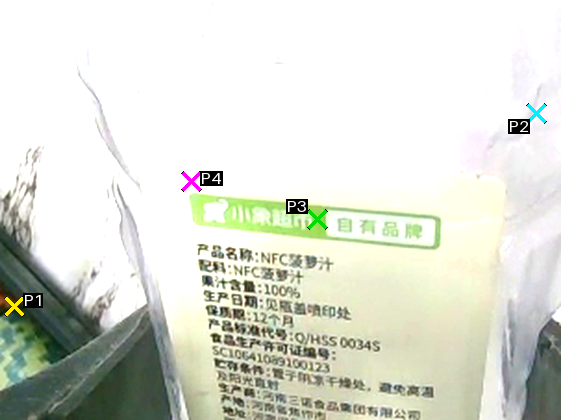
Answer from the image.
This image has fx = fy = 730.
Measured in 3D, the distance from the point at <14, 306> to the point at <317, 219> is 307 millimetres.
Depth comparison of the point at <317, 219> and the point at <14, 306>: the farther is the point at <14, 306>.
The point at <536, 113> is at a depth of 88 millimetres.
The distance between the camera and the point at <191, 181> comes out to 101 millimetres.
